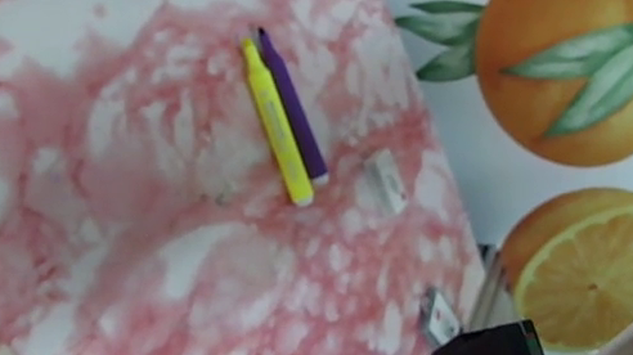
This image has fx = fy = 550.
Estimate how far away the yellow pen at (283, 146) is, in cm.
38.1
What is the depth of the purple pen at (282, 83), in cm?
40.2
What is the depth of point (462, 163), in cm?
71.0
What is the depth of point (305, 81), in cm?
43.4
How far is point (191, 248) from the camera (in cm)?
30.5
